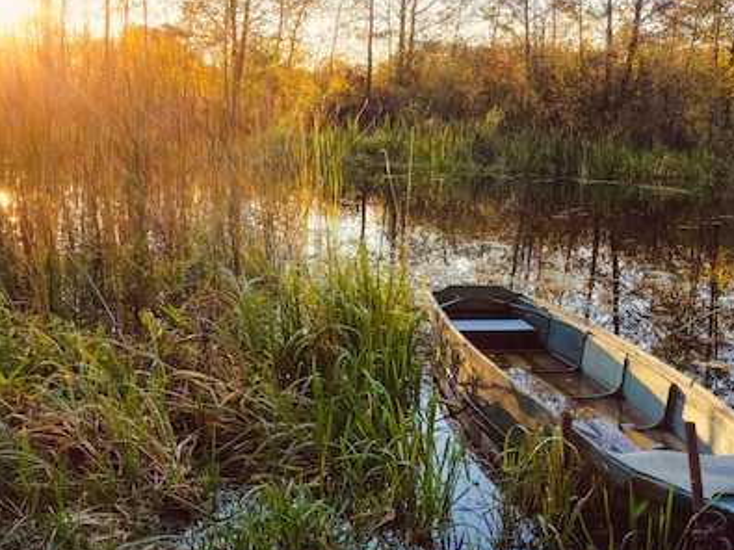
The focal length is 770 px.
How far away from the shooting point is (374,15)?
2502 centimetres

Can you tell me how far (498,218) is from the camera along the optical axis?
13351 mm

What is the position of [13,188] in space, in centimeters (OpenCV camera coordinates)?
(-183, -45, 392)

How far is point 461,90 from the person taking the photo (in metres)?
21.8

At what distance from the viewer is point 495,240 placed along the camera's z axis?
11.3 meters

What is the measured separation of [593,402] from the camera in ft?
16.1

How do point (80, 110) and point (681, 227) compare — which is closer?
point (80, 110)

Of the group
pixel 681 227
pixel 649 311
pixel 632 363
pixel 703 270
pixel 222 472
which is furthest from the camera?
pixel 681 227

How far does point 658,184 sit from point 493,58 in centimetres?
632

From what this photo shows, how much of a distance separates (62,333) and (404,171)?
1660 cm

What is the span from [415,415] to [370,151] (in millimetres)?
16978

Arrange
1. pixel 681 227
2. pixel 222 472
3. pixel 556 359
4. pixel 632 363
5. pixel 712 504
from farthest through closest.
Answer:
pixel 681 227 → pixel 556 359 → pixel 632 363 → pixel 222 472 → pixel 712 504

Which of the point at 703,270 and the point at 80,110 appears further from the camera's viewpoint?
the point at 703,270

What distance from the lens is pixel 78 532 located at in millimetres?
2678

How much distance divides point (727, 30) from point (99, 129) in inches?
786

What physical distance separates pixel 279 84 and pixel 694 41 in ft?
59.3

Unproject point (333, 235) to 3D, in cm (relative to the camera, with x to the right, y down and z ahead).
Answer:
(-20, -24, 461)

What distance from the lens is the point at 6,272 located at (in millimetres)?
4039

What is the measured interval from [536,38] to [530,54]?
0.69 metres

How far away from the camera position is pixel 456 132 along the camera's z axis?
19.9 m

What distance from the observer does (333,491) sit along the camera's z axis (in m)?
3.37

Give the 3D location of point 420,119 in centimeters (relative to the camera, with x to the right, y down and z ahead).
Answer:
(149, -431, 2129)

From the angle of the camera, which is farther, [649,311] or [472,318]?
[649,311]
